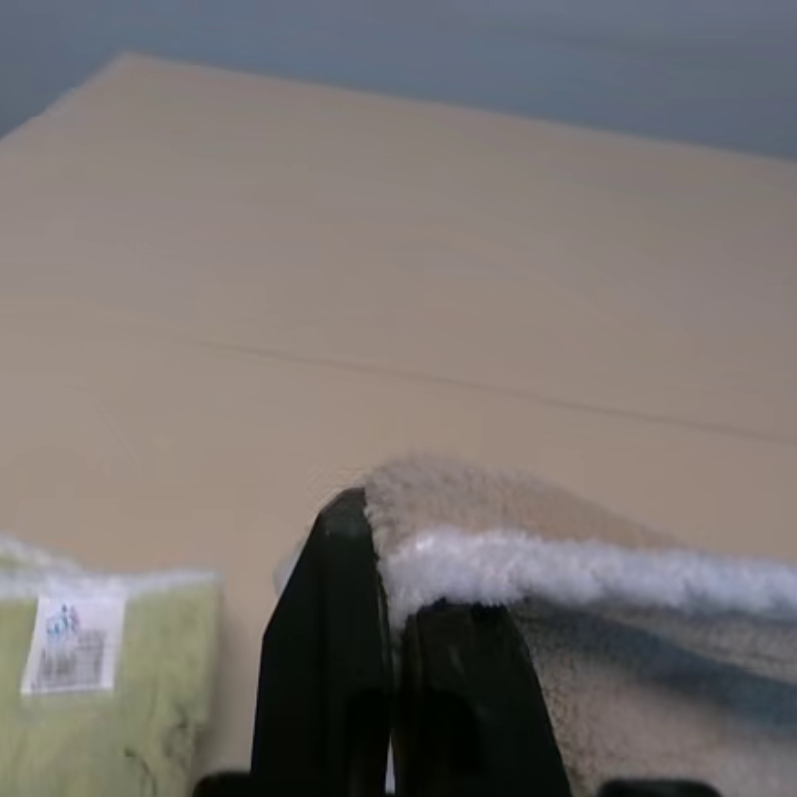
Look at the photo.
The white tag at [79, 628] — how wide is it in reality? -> 2.3 cm
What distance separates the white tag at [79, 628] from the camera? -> 19.4 cm
